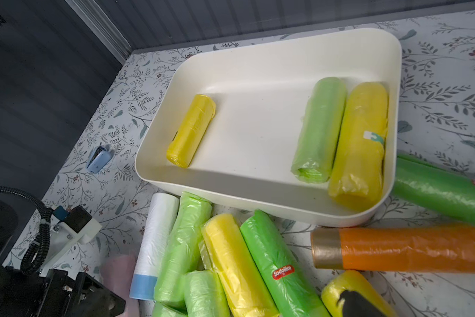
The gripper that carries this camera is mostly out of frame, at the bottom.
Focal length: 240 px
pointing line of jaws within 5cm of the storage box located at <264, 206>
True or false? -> False
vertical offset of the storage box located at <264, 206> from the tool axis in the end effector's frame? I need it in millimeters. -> Move the gripper 75mm down.
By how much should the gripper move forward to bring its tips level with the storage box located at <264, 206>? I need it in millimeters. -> The storage box located at <264, 206> is 173mm ahead.
